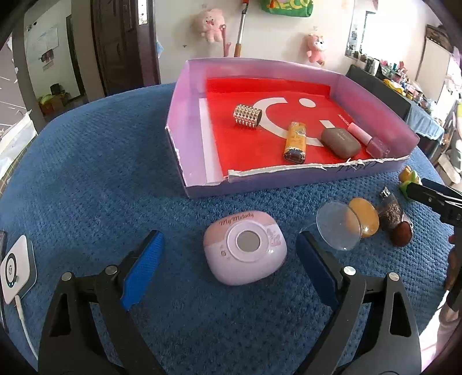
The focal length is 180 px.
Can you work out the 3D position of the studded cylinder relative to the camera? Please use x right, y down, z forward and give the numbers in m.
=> (0.021, -0.081, 0.200)
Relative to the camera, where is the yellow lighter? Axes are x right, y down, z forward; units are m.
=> (0.070, -0.045, 0.178)
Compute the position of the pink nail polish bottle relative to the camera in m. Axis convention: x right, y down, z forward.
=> (0.206, -0.064, 0.197)
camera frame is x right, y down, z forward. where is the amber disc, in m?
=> (0.115, 0.028, 0.118)
